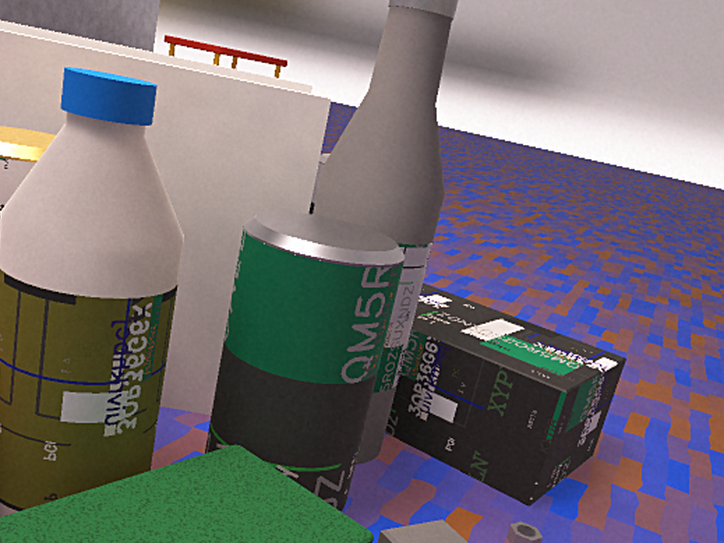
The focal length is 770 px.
Query: between the can near (304, 345) and the bottle near (81, 305) which is further from camera
Answer in a sentence.
Result: Given the can near (304, 345) and the bottle near (81, 305), the farther one from the lens is the can.
Query: between pixel (534, 311) and pixel (4, 67) which is further from camera
Answer in a sentence.
Result: Given pixel (534, 311) and pixel (4, 67), the farther one from the lens is pixel (534, 311).
Query: between the box near (500, 395) and pixel (314, 288) which is further from camera
Answer in a sentence.
Result: Given the box near (500, 395) and pixel (314, 288), the farther one from the lens is the box near (500, 395).
Query: between pixel (387, 303) and pixel (159, 134) which is further from camera
Answer in a sentence.
Result: Given pixel (387, 303) and pixel (159, 134), the farther one from the lens is pixel (159, 134).
Query: between pixel (7, 251) and pixel (516, 324) which is further from camera
Answer in a sentence.
Result: Given pixel (7, 251) and pixel (516, 324), the farther one from the lens is pixel (516, 324).
Query: Determine the distance from the box near (500, 395) to the bottle near (81, 305). Answer in a sentence.
Result: Going straight from the box near (500, 395) to the bottle near (81, 305) covers 8.6 inches.
Query: Pixel (7, 251) is how far from the can near (304, 345)? Answer in a sentence.
Result: The actual distance between the can near (304, 345) and pixel (7, 251) is close to 4.3 inches.
